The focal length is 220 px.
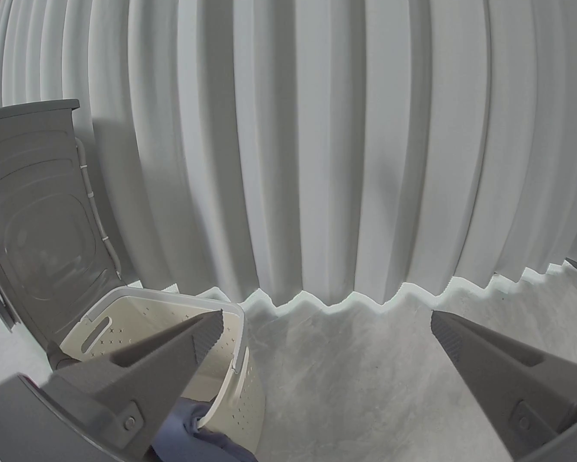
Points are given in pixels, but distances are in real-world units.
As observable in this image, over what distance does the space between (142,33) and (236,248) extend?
782 millimetres

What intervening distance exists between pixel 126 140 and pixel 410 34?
98.2 cm

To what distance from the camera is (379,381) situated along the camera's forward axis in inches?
22.28

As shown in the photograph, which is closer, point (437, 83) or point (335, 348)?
point (437, 83)

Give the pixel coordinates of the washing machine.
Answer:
(38, 215)

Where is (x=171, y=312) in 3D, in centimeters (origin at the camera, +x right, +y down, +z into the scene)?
(-27.9, 19.7, 50.4)

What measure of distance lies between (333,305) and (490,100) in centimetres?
94.0

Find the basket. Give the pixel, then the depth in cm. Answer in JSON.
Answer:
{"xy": [157, 298], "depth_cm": 49.7}

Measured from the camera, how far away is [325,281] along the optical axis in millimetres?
794

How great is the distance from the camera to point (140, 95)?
1.868 ft

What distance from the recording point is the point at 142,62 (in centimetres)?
52.4

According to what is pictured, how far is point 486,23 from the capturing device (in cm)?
30.7

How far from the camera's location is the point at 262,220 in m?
0.708

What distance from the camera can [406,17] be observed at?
36.5 cm

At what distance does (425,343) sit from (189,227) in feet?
3.044

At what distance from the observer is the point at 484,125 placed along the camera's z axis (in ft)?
1.496

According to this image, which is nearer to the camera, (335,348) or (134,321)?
(134,321)

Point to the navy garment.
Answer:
(208,453)

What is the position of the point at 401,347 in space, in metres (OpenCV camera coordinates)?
(0.356, 0.397, 0.649)

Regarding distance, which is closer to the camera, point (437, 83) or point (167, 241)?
point (437, 83)
